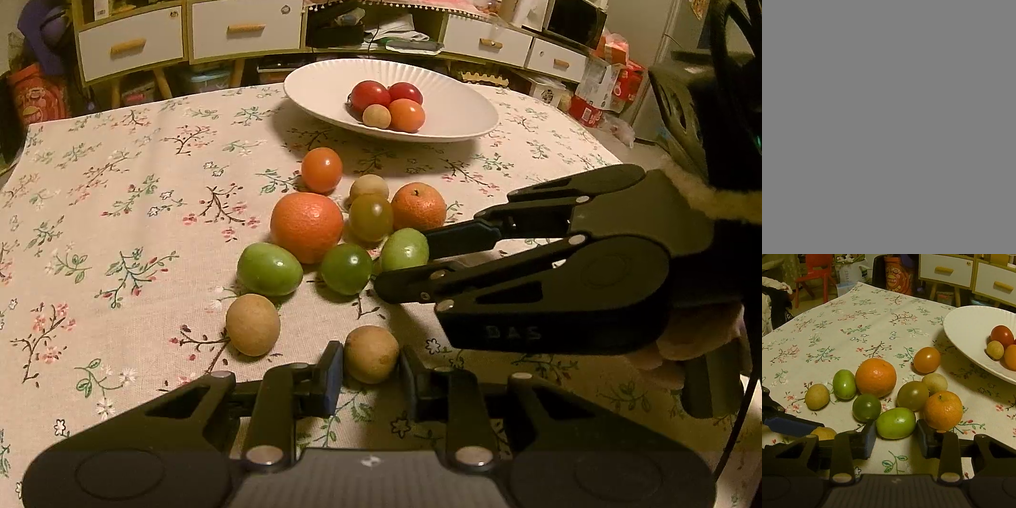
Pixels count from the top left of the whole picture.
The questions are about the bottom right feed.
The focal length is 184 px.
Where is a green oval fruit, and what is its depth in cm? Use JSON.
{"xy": [896, 423], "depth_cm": 14.4}
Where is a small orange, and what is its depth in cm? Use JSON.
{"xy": [943, 410], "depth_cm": 14.8}
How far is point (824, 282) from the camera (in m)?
1.261
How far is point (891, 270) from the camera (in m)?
1.223
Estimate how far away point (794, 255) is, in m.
1.527
